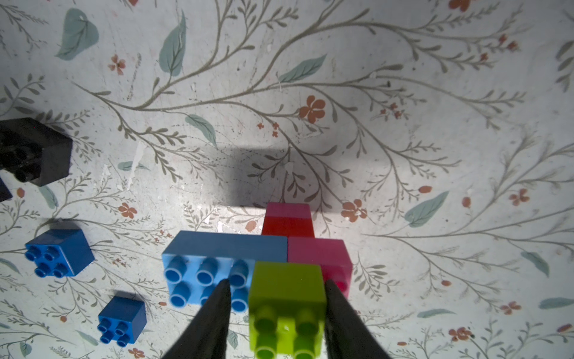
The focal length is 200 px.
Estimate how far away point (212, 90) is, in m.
0.13
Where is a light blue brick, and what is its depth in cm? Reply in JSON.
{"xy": [202, 276], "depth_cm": 10.1}
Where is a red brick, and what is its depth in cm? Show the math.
Position in the image: (287, 226)
Edge pixels: (264, 218), (312, 221)
Apparent size = sqrt((312 - 264)**2 + (221 - 218)**2) = 48 px
Actual size ~ 3.2 cm
Distance from the camera = focal length * actual size / apparent size = 200 * 3.2 / 48 = 13.3 cm
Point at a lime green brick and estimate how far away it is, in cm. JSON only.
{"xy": [287, 289], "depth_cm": 8.3}
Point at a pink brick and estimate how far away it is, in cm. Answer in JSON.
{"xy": [319, 255], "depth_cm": 10.5}
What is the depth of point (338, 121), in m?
0.13
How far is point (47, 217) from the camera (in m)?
0.17
